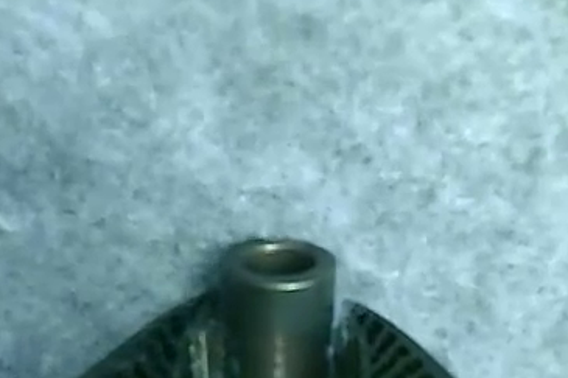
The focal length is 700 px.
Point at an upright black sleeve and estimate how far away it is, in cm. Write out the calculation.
Pixel: (274, 347)
Endpoints: (223, 358), (330, 358)
Span in pixels = 330 - 223 = 107 px
True span: about 1.7 cm
Depth = focal length * true span / span in pixels = 700 * 1.7 / 107 = 11.1 cm
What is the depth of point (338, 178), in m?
0.114
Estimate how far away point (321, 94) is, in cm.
11.0
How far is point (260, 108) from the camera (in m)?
0.111
